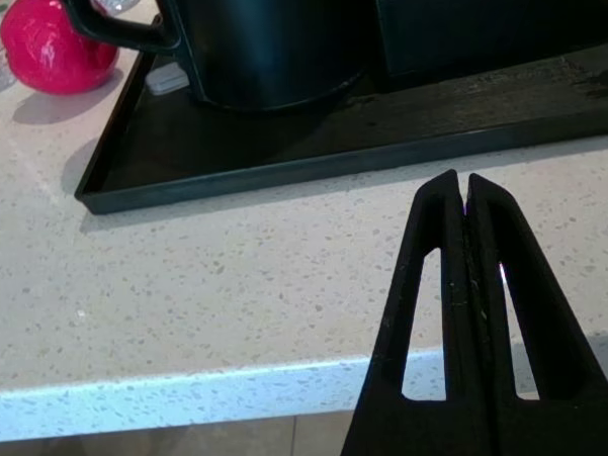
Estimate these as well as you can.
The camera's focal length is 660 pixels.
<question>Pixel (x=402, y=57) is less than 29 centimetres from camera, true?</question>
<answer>No.</answer>
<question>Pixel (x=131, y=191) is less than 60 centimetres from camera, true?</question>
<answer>Yes.</answer>
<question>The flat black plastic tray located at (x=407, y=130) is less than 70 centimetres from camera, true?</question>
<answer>Yes.</answer>
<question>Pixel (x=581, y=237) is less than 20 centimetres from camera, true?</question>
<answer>No.</answer>
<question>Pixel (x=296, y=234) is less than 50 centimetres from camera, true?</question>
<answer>Yes.</answer>
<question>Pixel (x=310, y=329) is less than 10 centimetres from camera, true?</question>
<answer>No.</answer>
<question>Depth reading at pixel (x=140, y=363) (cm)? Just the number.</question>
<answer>32.3</answer>
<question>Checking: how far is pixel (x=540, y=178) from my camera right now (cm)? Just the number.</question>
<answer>34.7</answer>
